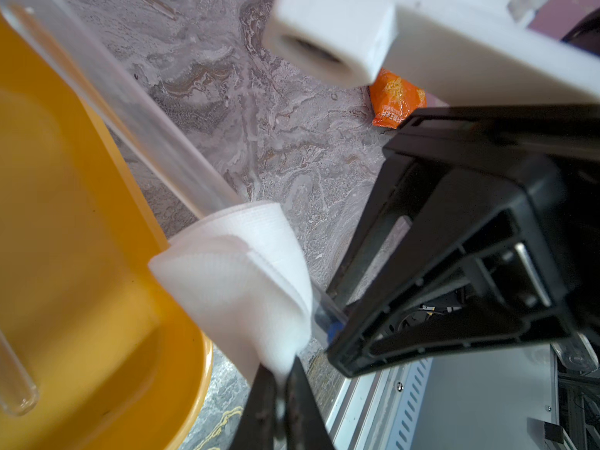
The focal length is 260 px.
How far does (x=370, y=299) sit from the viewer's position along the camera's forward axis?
0.310ft

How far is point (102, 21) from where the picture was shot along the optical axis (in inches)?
8.15

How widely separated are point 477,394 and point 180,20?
634 millimetres

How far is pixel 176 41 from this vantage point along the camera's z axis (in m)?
0.246

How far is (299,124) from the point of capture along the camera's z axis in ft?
1.071

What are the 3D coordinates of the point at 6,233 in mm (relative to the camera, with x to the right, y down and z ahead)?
(-180, 5, 145)

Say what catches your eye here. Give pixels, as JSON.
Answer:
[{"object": "held tube", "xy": [137, 125]}]

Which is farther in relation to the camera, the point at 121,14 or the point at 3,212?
the point at 121,14

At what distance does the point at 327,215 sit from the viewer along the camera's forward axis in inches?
12.74

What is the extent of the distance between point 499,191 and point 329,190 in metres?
0.265

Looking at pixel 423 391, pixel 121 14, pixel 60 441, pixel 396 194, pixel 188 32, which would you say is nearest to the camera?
pixel 396 194

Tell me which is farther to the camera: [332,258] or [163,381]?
[332,258]

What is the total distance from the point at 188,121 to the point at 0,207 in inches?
5.70

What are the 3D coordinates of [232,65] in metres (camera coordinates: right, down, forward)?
(-0.076, -0.167, 0.282)

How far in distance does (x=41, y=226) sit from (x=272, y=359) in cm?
18.0

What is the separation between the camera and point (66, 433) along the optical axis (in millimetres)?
145

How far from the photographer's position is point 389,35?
6.4 centimetres

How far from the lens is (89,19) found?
0.201 meters
